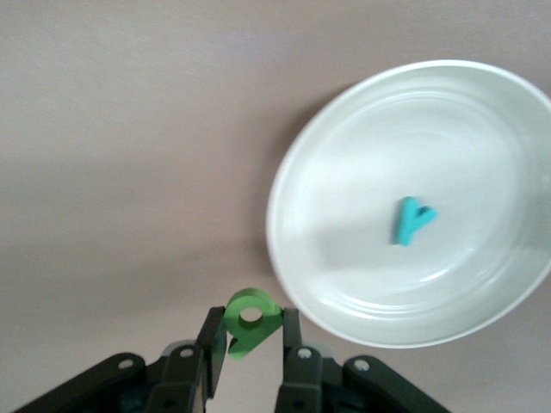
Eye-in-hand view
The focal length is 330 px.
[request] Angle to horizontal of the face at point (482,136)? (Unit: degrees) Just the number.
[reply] 13
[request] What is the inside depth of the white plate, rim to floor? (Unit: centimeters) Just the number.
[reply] 2.0
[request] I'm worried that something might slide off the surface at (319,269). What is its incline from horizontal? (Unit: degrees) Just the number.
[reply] 17
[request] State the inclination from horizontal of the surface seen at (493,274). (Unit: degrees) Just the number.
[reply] 26
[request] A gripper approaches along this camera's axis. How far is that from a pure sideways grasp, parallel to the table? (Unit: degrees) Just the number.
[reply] 71
